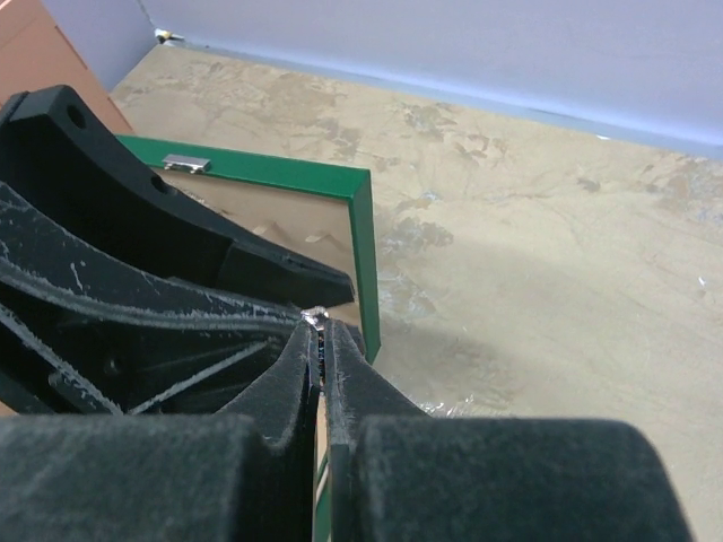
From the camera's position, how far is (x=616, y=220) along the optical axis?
49.2cm

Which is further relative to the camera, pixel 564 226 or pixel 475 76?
pixel 475 76

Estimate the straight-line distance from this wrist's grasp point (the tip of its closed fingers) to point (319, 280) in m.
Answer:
0.035

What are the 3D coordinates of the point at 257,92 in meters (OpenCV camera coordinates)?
(-0.149, -0.253, 0.687)

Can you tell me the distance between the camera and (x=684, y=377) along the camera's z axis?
40.9 cm

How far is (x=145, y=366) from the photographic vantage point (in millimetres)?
149

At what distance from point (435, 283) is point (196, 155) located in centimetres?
26.3

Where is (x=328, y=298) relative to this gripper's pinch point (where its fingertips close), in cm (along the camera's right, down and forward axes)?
(-0.1, -0.7, 3.9)

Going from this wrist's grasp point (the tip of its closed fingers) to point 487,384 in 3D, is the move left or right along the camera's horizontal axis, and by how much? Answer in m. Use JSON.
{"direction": "right", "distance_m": 0.120}

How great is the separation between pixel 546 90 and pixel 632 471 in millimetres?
620

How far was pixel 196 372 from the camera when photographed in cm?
15.2

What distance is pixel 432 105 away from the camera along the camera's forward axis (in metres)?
0.614

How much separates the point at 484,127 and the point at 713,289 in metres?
0.282

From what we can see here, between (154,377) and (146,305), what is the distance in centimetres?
3.4

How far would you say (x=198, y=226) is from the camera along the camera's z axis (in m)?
0.159

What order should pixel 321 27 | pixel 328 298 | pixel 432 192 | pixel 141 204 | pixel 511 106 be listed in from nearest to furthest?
pixel 141 204, pixel 328 298, pixel 432 192, pixel 511 106, pixel 321 27

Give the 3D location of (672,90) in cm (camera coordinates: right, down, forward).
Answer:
(31.1, -18.1, 51.5)

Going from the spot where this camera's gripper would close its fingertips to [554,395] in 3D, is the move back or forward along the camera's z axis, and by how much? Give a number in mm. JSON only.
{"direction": "forward", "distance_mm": 268}

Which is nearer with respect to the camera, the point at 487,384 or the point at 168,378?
the point at 168,378

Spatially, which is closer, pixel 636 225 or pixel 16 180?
pixel 16 180

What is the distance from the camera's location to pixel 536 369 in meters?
0.430

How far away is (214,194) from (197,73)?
49.2cm

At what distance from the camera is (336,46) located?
2.202ft

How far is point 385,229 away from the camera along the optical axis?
0.529 m

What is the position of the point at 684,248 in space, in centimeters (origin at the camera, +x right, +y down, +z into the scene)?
(29.3, -2.0, 46.6)

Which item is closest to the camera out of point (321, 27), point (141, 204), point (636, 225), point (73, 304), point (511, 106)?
point (73, 304)

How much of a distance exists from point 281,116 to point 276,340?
554 millimetres
